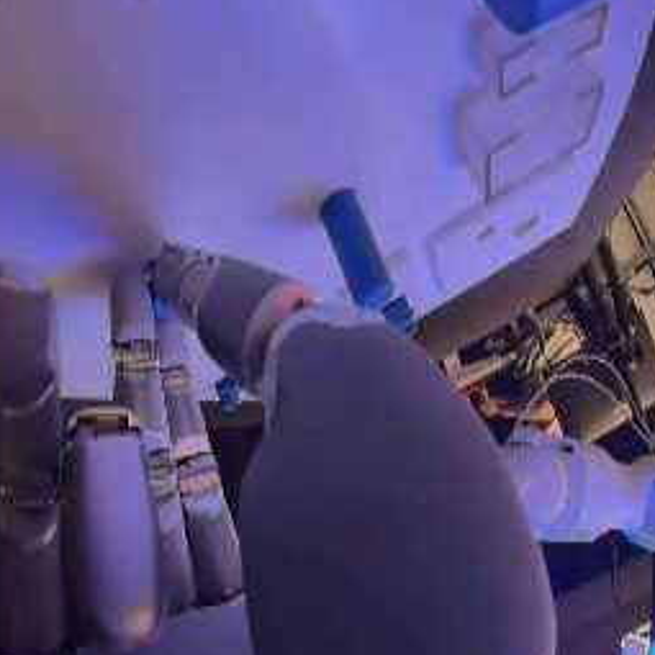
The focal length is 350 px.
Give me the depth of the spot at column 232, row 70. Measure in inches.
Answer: The camera is 3.4 in from the spot at column 232, row 70.
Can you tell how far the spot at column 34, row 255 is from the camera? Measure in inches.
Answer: The depth is 3.6 in.
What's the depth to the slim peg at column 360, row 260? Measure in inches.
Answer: 5.1 in from the camera.
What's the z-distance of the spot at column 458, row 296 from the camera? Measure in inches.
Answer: Roughly 15.1 in.
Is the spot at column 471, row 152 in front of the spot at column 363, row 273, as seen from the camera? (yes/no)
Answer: No.
